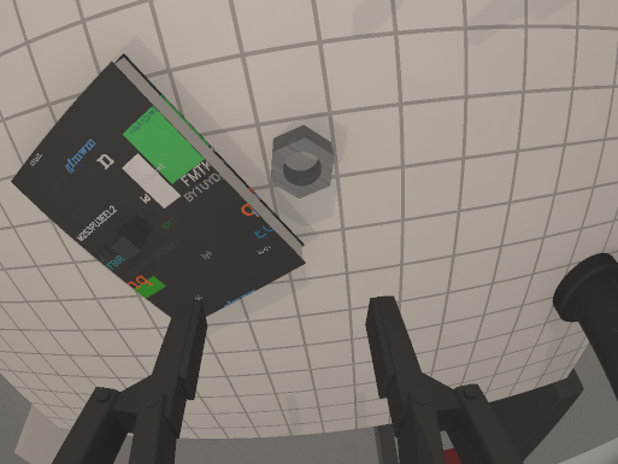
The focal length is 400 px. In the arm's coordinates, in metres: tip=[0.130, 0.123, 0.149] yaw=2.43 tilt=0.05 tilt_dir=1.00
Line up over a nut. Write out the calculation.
Nut: pixel (305, 177)
Spot straight below the gripper: (283, 151)
Offset right in the image ≈ 0.014 m
Offset up in the image ≈ -0.026 m
Image right, in the arm's axes = (cos(yaw), sin(yaw)) = (cos(2.43), sin(2.43)) = (-0.757, 0.653)
Image up, in the arm's axes = (-sin(yaw), cos(yaw)) = (-0.653, -0.757)
Move = offset right × image right + offset up × image up = 0.014 × (-0.757, 0.653) + (-0.026) × (-0.653, -0.757) = (0.006, 0.029) m
New position = tip + move = (0.130, 0.123) + (0.006, 0.029) = (0.136, 0.152) m
Length of the move = √(0.006² + 0.029²) = 0.030 m
Lined up to begin with (within 0.02 m)? 0.030 ≥ 0.02, so no
